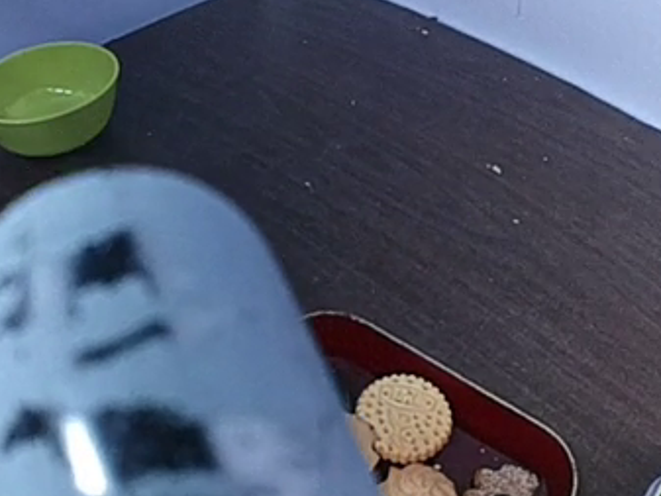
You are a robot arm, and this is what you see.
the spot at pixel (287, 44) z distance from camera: 59.4 cm
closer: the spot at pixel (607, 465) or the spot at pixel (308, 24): the spot at pixel (607, 465)
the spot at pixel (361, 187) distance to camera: 45.5 cm
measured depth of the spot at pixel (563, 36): 59.7 cm
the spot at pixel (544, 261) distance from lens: 41.9 cm
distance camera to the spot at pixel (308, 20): 63.3 cm
